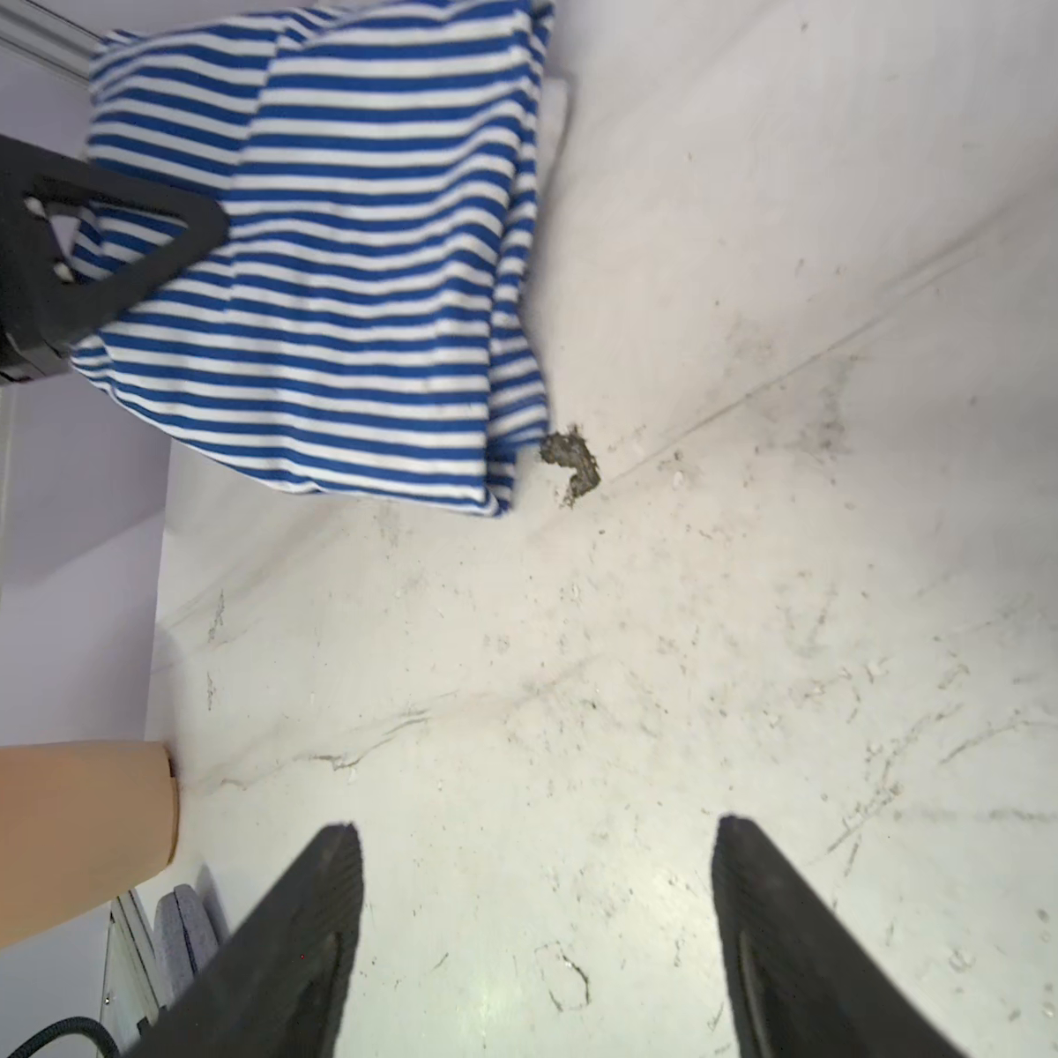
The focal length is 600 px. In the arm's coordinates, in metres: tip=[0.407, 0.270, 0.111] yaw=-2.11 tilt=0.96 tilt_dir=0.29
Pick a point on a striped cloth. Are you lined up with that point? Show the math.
Striped cloth: pixel (331, 354)
Where the gripper would land, going straight down: (777, 742)
Gap right in the picture ≈ -0.145 m
Gap up in the picture ≈ 0.125 m
Picture right, in the arm's axes = (cos(yaw), sin(yaw)) = (cos(-2.11), sin(-2.11)) = (-0.513, -0.858)
Picture up, in the arm's axes = (-sin(yaw), cos(yaw)) = (0.858, -0.513)
Move = gap right * picture right + gap up * picture up = -0.145 * (-0.513, -0.858) + 0.125 * (0.858, -0.513) = (0.182, 0.060) m
Goal = tip + move = (0.407, 0.270) + (0.182, 0.060) = (0.589, 0.330) m
Length of the move = sqrt(0.182^2 + 0.060^2) = 0.192 m
Lined up (within 0.02 m)? 0.192 >= 0.02, so no
